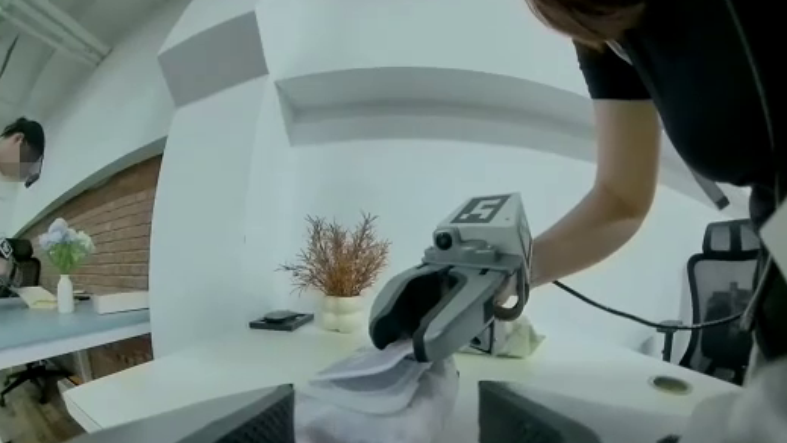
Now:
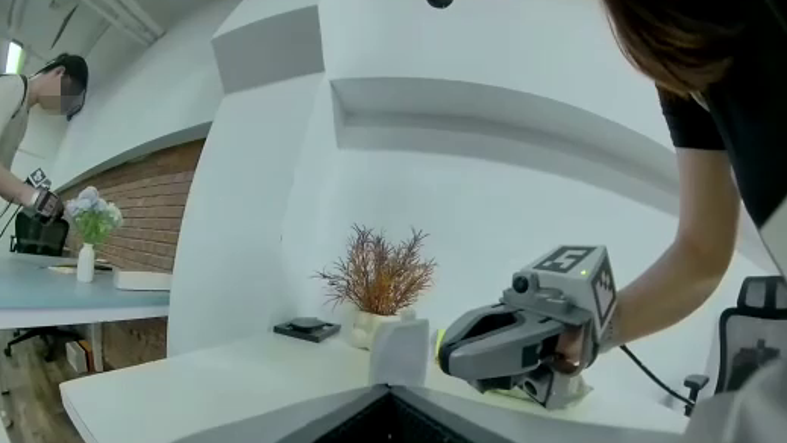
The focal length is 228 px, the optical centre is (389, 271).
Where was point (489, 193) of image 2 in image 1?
[438, 171]
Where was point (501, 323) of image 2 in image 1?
moved
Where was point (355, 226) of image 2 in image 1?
[308, 218]
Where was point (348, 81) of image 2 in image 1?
[292, 80]
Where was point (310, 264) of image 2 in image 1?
[274, 259]
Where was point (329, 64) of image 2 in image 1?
[272, 66]
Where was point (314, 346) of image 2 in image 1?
[287, 335]
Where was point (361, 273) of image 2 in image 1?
[322, 261]
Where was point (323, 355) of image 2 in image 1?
[296, 342]
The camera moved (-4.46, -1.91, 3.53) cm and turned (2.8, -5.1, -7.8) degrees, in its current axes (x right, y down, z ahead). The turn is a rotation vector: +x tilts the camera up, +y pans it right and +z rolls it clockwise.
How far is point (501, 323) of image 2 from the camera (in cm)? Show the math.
Match in image 1: it moved, so can't triangulate
Depth by eye ~ 21.0 cm
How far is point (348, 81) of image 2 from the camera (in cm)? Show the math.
Match in image 1: (292, 80)
Lens distortion: too large to triangulate
Depth by eye ~ 55.7 cm
